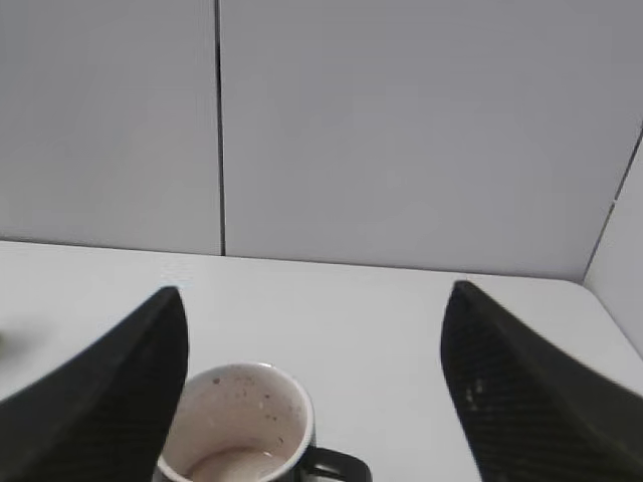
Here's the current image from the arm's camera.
The distance between the lens and the spot at pixel <177, 258> is fifty-three centimetres.
The distance from the camera to the spot at pixel <352, 170> is forty-eight centimetres.
Seen from the camera, the spot at pixel <195, 34> lies at a depth of forty-two centimetres.
For the spot at pixel <337, 221> versus the spot at pixel <512, 41>, closer to the camera is the spot at pixel <512, 41>.
In camera coordinates, the spot at pixel <299, 250> has a depth of fifty-three centimetres.
The spot at pixel <272, 148> appears at a camera distance of forty-seven centimetres.
